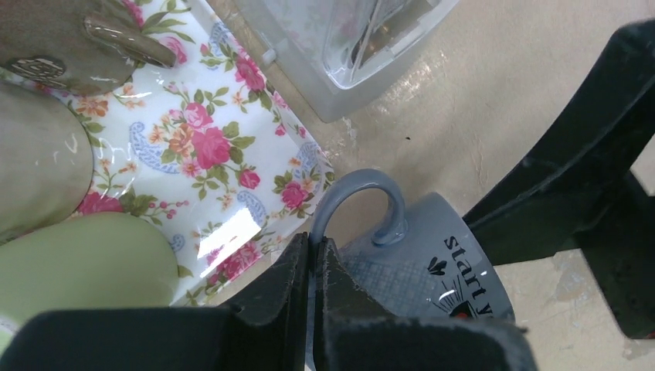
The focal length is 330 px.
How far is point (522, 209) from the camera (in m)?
0.12
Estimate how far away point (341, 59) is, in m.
0.15
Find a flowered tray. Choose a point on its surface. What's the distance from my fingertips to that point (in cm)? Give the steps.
Where the fingertips would meet: at (314, 243), depth ~ 14.8 cm
Flowered tray: at (208, 147), depth ~ 21.1 cm
Ahead = object depth - fingertip depth = 21.1 - 14.8 = 6.3 cm
Right of the fingertips ~ -7.1 cm
Down from the fingertips ~ -5.0 cm
Straight-line distance = sqrt(ahead**2 + right**2 + down**2) = sqrt(6.3**2 + (-7.1)**2 + (-5.0)**2) = 10.7 cm
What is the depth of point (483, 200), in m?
0.13
